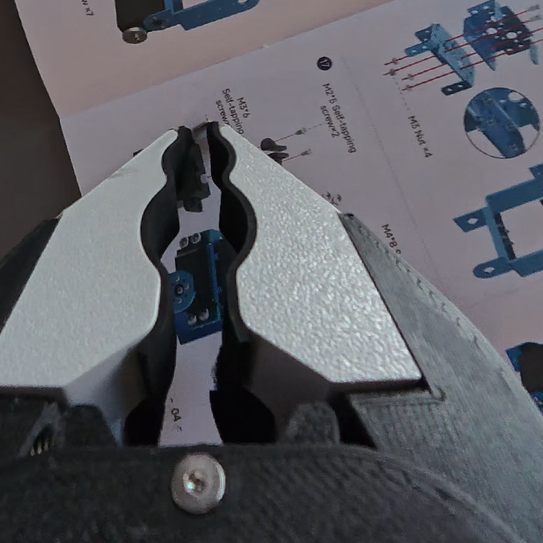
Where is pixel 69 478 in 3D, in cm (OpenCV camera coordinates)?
(-2.3, 2.2, 5.4)

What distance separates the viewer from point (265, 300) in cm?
8.0

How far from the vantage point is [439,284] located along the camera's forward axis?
0.157 m

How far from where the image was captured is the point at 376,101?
15.2cm

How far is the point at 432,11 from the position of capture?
15.1 cm

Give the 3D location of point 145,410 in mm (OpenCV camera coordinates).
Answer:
(-41, 41, 150)

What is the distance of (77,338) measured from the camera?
71mm

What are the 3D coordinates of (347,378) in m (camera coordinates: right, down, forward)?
(0.010, 0.014, 0.072)

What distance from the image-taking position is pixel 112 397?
0.236 ft

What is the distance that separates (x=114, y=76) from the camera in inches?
5.56

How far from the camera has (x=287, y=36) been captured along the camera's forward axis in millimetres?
147

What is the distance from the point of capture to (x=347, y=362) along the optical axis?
0.074 m
